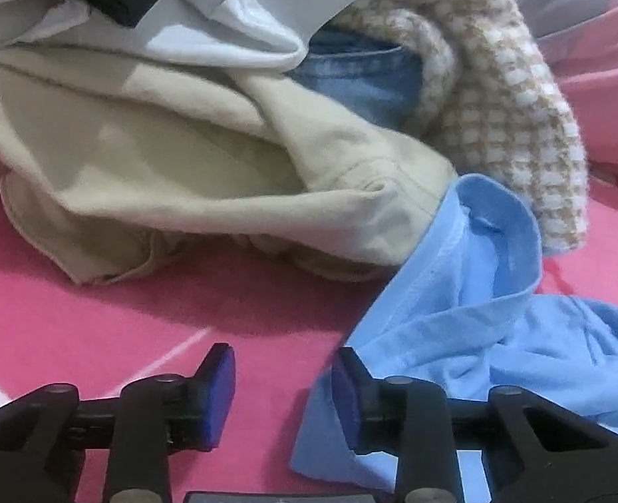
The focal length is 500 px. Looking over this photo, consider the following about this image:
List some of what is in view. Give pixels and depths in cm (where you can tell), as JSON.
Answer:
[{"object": "checked knit", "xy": [495, 82], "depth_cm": 21.1}, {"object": "beige garment", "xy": [162, 176], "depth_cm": 16.3}, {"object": "light blue T-shirt", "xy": [535, 356]}]

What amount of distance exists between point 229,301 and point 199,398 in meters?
0.10

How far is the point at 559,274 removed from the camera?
0.31 m

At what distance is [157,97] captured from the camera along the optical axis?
0.493 feet

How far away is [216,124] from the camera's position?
6.47 inches

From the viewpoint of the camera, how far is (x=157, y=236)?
0.20m

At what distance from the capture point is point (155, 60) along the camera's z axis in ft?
0.49

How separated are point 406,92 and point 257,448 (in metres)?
0.16

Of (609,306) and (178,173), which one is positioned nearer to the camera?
(178,173)

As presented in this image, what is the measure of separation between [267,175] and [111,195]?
0.05 metres

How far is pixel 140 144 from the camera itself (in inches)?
6.21

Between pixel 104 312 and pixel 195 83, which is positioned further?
pixel 104 312

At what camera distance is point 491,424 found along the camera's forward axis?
0.09 meters

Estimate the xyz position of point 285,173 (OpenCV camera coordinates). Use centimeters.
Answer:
(-0.8, -2.7, 17.0)

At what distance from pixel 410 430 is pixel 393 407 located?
17 mm

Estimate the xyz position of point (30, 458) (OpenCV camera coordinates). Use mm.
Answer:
(-45, 34, 66)

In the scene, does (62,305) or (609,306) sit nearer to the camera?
(62,305)

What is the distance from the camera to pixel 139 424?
0.08 m
